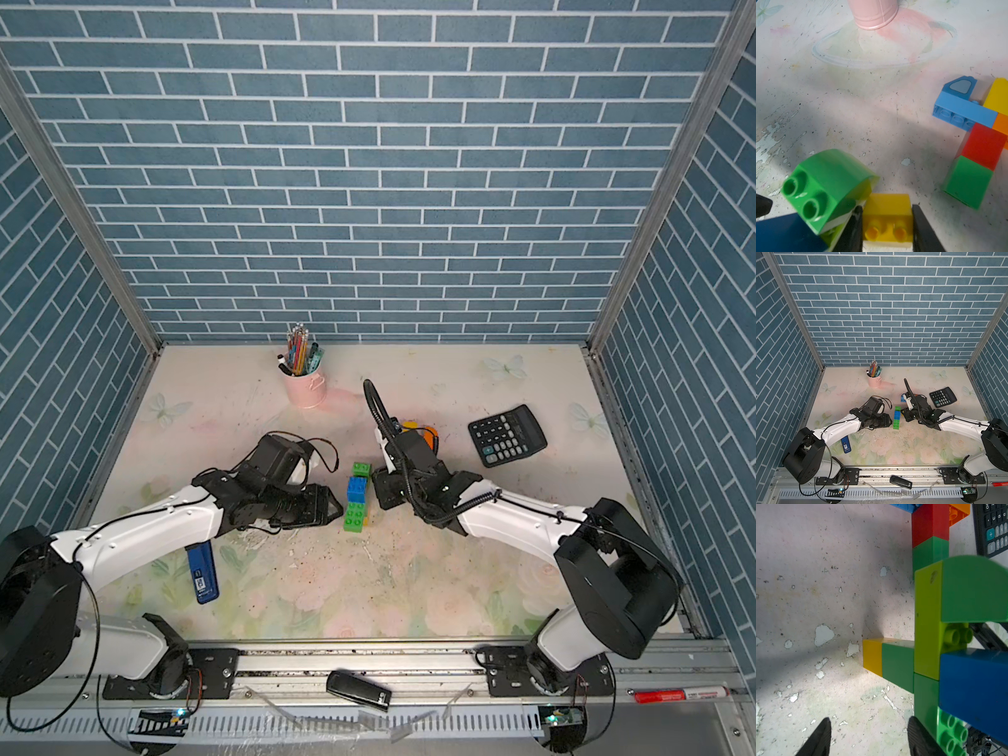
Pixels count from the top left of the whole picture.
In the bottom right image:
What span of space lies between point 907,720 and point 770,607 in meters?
0.22

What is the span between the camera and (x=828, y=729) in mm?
78

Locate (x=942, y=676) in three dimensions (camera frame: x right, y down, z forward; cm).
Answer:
(3.6, 2.6, 8.6)

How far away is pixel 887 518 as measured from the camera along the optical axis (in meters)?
0.17

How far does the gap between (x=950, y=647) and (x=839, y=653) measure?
0.10m

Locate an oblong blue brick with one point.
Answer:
(999,695)

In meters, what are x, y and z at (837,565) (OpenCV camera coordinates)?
(-0.046, -0.059, 0.140)

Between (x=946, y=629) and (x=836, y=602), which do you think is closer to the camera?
(x=946, y=629)

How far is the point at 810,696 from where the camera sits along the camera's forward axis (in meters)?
0.13

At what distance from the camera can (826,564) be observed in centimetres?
13.5

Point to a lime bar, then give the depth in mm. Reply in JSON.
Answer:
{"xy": [926, 626], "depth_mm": 93}

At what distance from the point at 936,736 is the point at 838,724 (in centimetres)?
10.4

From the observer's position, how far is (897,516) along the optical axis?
181mm

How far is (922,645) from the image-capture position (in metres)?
0.10

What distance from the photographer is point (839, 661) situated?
0.476 ft

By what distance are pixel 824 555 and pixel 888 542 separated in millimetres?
80

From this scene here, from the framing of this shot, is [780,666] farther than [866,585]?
No

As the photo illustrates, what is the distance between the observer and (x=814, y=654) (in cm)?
13.0

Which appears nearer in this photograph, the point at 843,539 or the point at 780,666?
the point at 780,666
